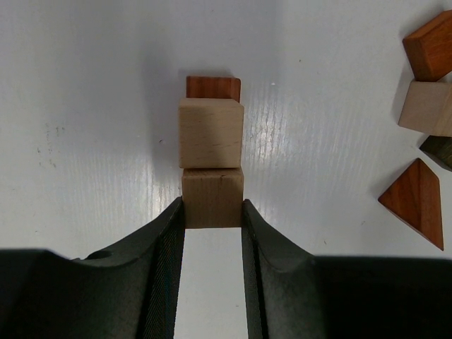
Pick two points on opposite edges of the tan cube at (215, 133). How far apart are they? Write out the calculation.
True size ≈ 2.8 cm
Edges: (179, 133), (242, 133)
Size in the image = 242 - 179 = 63 px
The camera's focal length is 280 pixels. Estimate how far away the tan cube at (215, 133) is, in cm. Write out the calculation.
Depth = focal length * true size / size in the image = 280 * 2.8 / 63 = 12.4 cm
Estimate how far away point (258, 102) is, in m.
0.168
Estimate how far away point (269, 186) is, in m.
0.190
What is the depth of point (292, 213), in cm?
20.1
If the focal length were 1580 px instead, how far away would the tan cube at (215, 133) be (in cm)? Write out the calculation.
Depth = focal length * true size / size in the image = 1580 * 2.8 / 63 = 70.2 cm
